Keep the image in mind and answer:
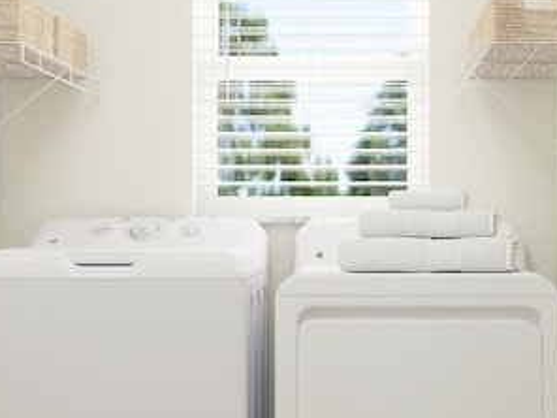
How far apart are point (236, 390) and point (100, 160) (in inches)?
38.7

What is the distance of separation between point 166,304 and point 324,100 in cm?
99

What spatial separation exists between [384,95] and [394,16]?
246 mm

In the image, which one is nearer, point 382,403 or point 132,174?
point 382,403

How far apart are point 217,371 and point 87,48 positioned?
1.18 meters

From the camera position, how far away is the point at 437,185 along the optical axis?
8.95 ft

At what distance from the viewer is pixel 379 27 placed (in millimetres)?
2843

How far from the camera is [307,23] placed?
113 inches

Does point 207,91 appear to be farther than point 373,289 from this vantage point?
Yes

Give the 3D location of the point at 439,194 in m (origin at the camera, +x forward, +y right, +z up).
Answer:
(2.37, 0.42, 0.04)

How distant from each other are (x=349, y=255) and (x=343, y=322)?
0.57 feet

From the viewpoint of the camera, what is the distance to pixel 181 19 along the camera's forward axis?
2816mm

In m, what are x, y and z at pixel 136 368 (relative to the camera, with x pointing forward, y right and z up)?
(2.17, -0.33, -0.37)

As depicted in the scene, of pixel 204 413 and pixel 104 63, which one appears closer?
pixel 204 413

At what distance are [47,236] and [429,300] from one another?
121cm

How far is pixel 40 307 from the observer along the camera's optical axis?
2.20m

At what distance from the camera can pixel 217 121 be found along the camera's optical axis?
2.88 metres

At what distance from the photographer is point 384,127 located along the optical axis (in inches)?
112

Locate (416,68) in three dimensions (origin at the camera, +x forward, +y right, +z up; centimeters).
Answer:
(283, 43, 44)

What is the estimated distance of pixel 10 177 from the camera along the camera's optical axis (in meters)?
2.84

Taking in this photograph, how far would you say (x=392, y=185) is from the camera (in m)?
2.83
